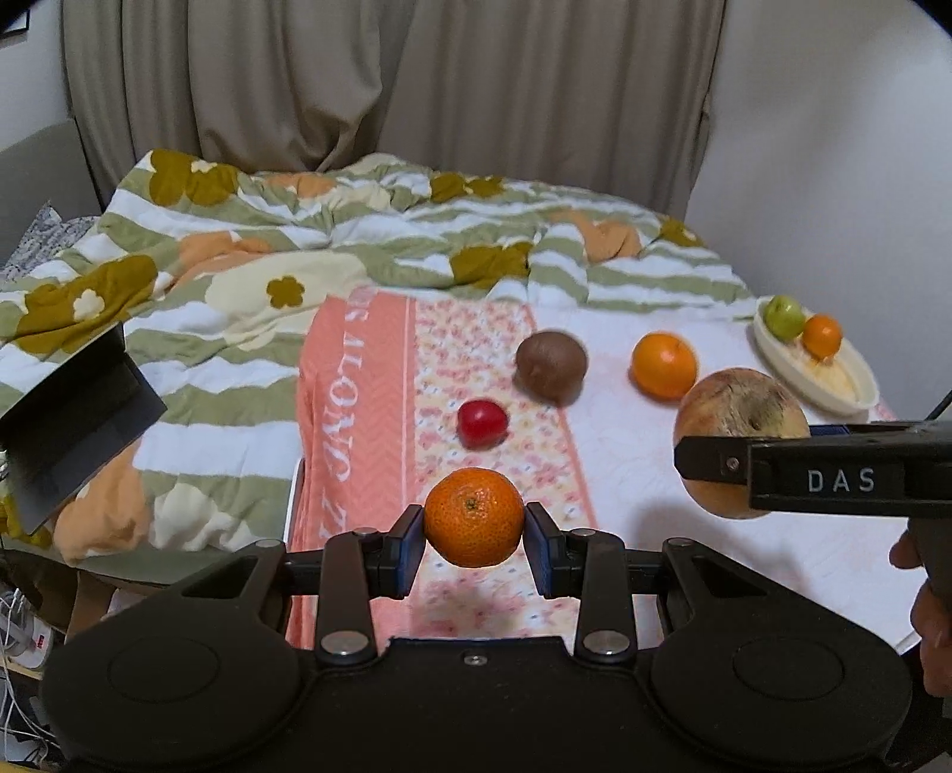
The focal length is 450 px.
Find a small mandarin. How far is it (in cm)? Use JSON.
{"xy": [475, 516], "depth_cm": 13.6}
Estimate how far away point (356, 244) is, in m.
0.854
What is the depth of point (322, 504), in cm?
22.0
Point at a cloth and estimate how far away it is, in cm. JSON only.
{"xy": [357, 417], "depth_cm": 29.6}
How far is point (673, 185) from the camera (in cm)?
133.9
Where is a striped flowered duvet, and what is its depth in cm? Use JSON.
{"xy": [369, 238], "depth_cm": 84.9}
